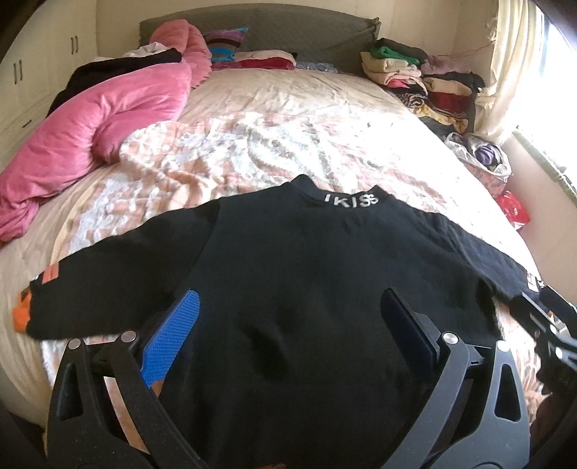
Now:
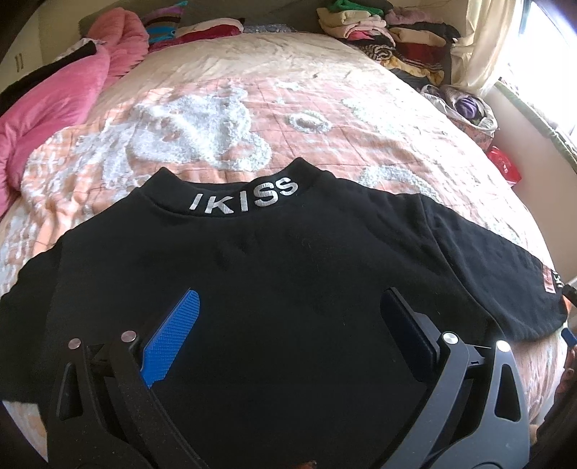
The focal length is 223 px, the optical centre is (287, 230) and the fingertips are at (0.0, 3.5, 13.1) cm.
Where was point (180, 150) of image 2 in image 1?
[298, 166]
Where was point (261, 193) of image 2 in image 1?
[363, 199]
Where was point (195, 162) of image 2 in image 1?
[312, 176]
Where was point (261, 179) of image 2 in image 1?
[363, 192]
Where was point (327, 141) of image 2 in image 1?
[386, 177]
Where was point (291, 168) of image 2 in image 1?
[374, 189]
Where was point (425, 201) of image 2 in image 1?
[443, 218]
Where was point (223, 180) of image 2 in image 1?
[333, 190]
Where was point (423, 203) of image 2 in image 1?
[441, 218]
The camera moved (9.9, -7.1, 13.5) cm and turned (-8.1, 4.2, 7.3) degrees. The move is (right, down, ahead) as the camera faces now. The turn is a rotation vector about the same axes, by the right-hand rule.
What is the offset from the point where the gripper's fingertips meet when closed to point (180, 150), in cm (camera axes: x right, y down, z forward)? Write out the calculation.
Same point in image 1: (298, 166)
Lens distortion: too large to triangulate
Depth ≈ 22.8 cm
Right of the camera ≈ -12.6 cm
Down from the camera ≈ -9.3 cm
Offset = (right, down, depth) - fingertips = (-12.6, -9.3, 22.8) - (0.0, 3.5, 13.1) = (-12.6, -12.8, 9.7) cm
Is that point where the fingertips would close? no
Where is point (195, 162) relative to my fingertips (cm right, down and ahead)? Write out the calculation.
Same point in image 1: (312, 176)
Lens distortion: too large to triangulate
Depth ≈ 21.7 cm
Right of the camera ≈ -9.9 cm
Down from the camera ≈ -7.2 cm
Offset = (right, down, depth) - fingertips = (-9.9, -7.2, 21.7) - (0.0, 3.5, 13.1) = (-9.9, -10.7, 8.6) cm
Is that point where the fingertips would close? no
